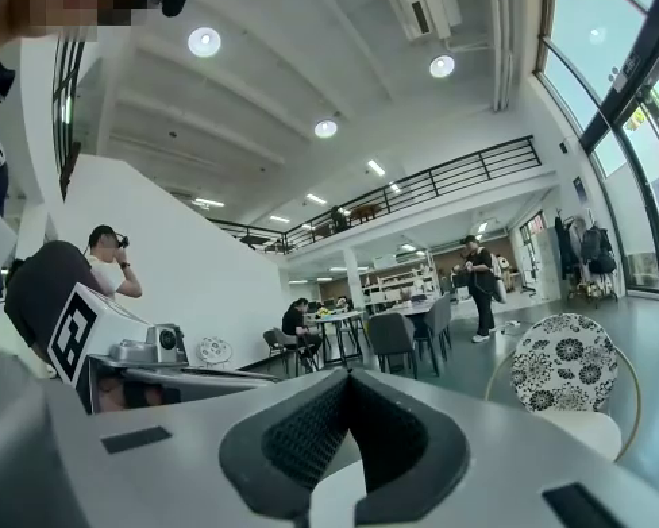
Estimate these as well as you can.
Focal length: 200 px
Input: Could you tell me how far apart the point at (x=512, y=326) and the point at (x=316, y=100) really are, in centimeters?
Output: I'd say 603 centimeters.
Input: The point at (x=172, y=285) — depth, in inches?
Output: Somewhere near 100 inches.
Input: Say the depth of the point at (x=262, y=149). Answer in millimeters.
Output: Somewhere near 5119 millimeters.
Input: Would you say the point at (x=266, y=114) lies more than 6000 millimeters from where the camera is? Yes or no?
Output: No
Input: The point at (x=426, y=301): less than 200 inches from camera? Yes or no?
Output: Yes
